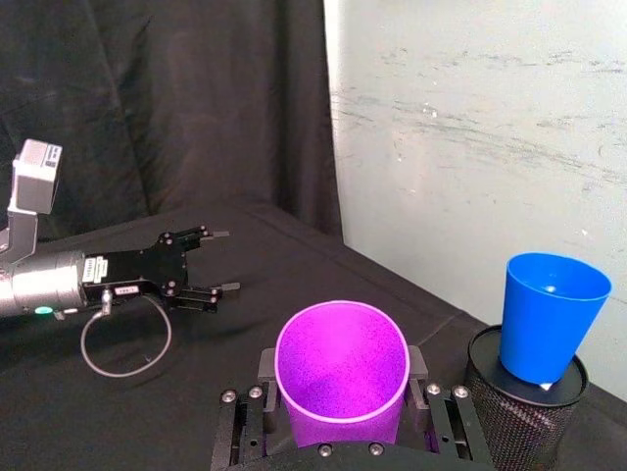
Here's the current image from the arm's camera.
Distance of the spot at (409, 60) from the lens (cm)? Around 79.0 cm
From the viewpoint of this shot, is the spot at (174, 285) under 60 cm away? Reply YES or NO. YES
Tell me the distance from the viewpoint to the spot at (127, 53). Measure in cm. Around 70.9 cm
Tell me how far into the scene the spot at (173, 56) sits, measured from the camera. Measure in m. Around 0.752 m
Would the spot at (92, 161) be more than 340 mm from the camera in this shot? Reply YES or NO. YES
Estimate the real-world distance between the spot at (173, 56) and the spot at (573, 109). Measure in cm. Around 70.6 cm
